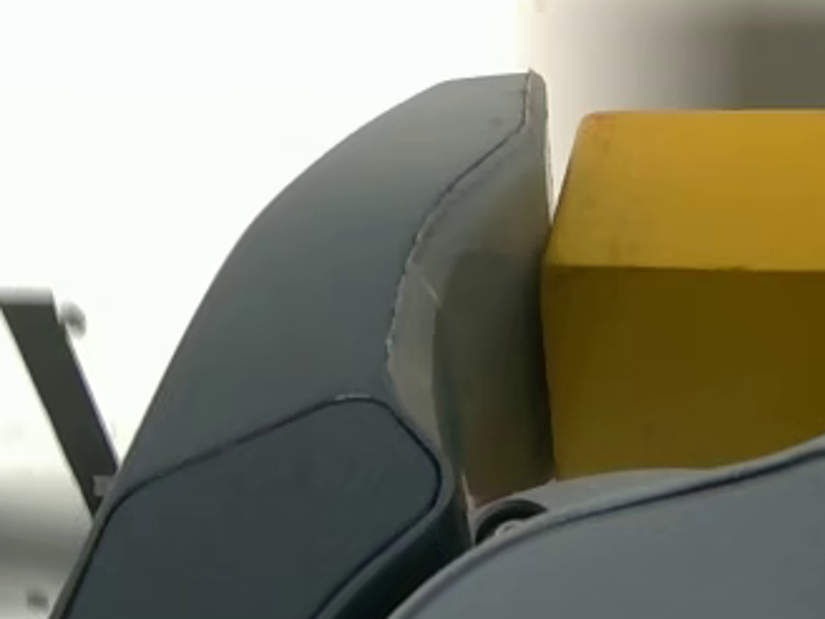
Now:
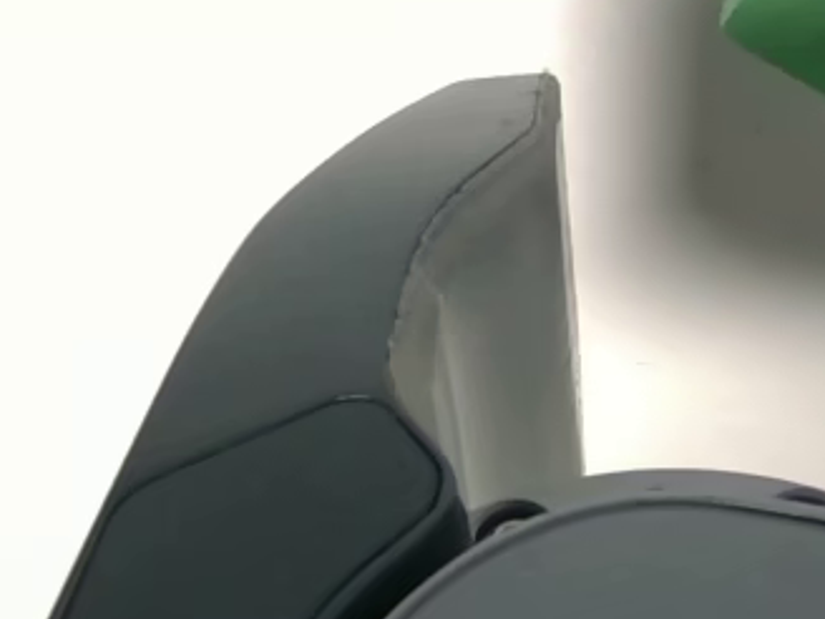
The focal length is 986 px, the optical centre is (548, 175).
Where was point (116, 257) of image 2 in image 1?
out of view
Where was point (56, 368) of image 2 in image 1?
out of view
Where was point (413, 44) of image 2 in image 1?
out of view
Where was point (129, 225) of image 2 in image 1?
out of view
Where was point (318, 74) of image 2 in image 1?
out of view
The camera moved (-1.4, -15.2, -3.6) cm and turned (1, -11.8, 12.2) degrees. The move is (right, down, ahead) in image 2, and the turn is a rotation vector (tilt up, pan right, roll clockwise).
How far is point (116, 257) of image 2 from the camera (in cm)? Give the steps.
Same point in image 1: out of view, so can't triangulate
Estimated depth ≈ 25.5 cm
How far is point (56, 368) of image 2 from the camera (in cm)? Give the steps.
Same point in image 1: out of view, so can't triangulate
Estimated depth ≈ 28.3 cm
